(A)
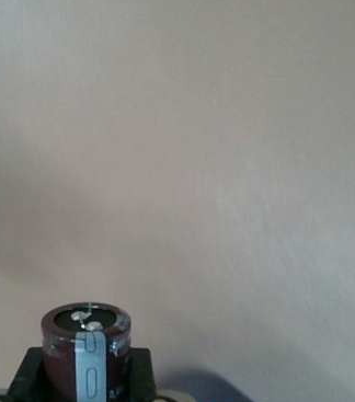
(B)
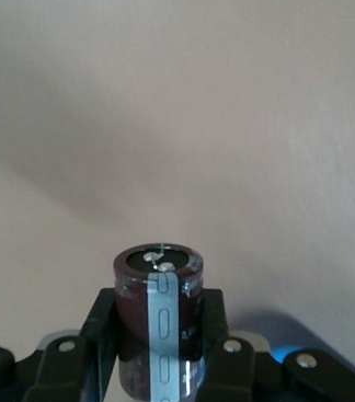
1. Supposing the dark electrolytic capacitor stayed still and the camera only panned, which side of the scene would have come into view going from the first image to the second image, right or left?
left
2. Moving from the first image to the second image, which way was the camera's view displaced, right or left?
left
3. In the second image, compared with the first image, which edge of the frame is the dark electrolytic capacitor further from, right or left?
left
